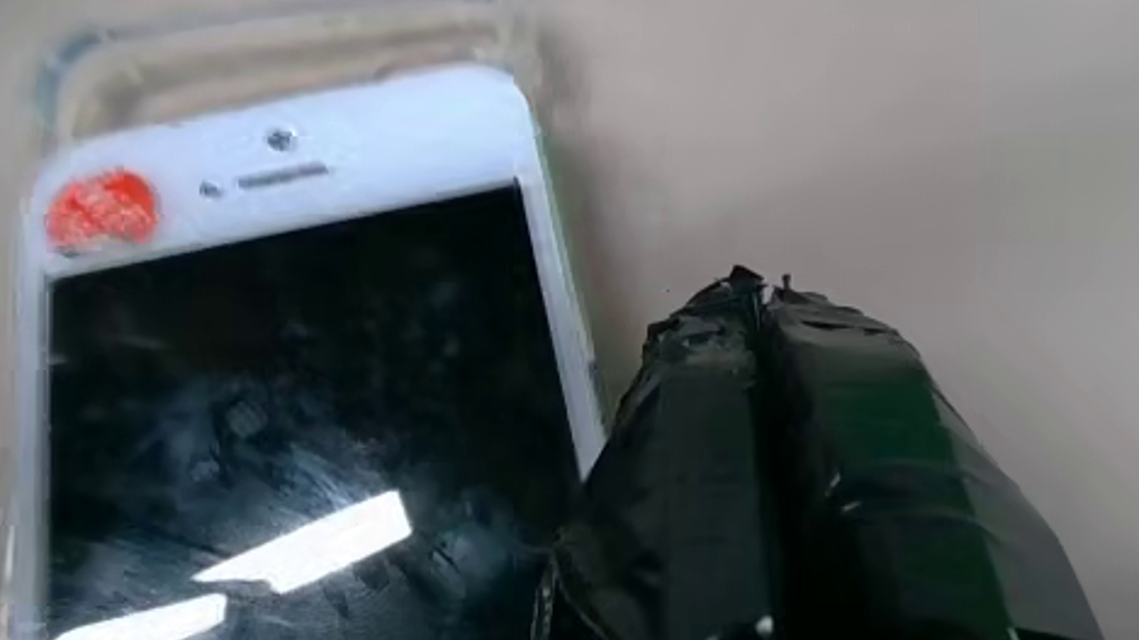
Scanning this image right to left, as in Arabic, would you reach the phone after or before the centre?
after

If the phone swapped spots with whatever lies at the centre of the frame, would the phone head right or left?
right

